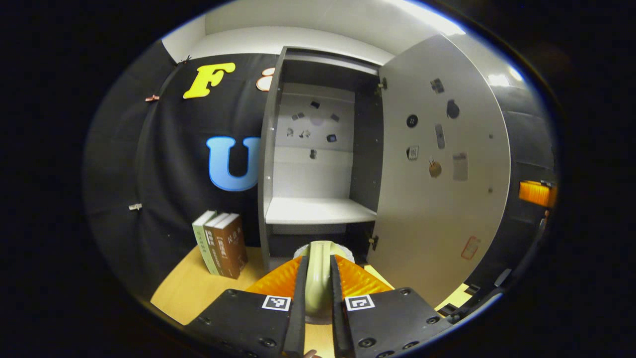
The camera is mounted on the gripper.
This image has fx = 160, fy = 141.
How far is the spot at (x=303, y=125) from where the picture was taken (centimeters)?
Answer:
67.0cm
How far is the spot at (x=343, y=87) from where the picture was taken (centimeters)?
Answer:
64.2cm
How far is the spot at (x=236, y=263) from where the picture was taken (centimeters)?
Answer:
47.7cm
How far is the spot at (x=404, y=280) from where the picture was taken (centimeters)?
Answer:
28.7cm
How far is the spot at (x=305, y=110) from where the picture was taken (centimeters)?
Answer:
66.2cm
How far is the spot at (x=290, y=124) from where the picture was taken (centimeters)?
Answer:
65.6cm
